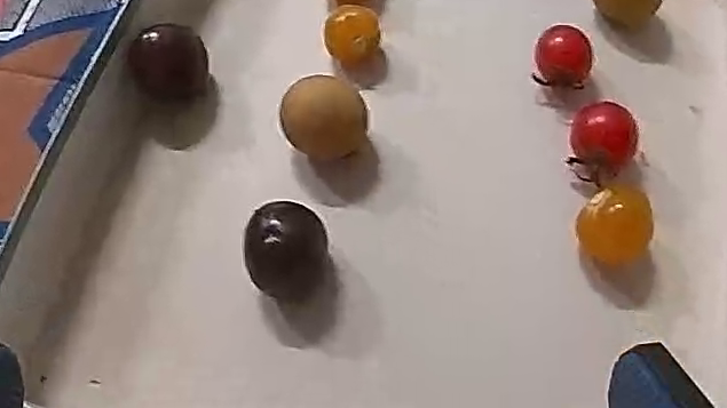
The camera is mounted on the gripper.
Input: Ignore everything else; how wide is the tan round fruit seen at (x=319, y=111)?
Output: It measures about 2.7 cm.
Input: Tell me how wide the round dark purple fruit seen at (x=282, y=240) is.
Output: That'd be about 2.4 cm.
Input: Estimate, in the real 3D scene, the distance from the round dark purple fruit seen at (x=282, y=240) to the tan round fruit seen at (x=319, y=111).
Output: Approximately 4.2 cm.
